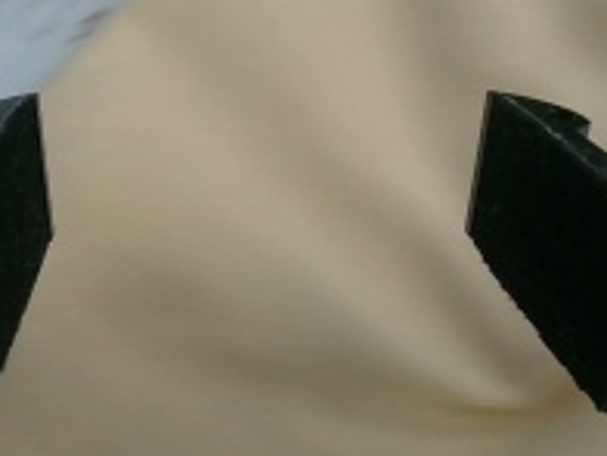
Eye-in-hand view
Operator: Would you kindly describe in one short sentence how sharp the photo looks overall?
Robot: The photo looks soft and somewhat blurry, with little fine detail visible.
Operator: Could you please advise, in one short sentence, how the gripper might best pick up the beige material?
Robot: Close the fingers gently around a raised fold so that the material bunches up between them.
Operator: Distance of the cloth at pixel (326,85) from the lens (m)?
Robot: The camera is 0.191 meters from the cloth at pixel (326,85).
Operator: Give me the direct distance from point (205,262) to the cloth at pixel (326,85). (Unit: m)
Robot: I'd say 0.066 meters.
Operator: Quick one: depth of point (521,234) (m)?
Robot: Depth: 0.104 meters.
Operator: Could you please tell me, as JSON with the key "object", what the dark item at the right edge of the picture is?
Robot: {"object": "gripper finger"}
